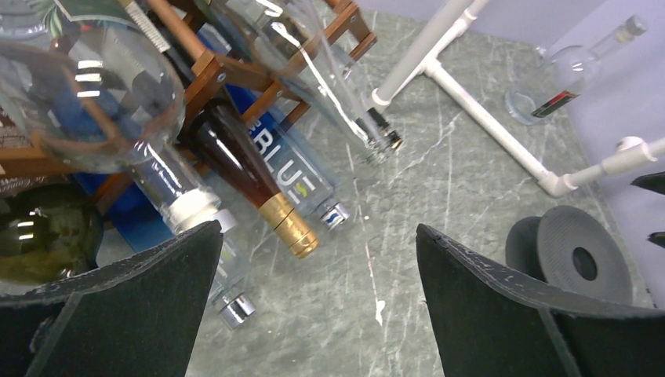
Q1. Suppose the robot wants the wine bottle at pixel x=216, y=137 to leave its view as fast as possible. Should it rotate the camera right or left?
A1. right

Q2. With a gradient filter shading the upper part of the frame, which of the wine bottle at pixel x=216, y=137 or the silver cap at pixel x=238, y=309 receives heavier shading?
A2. the wine bottle

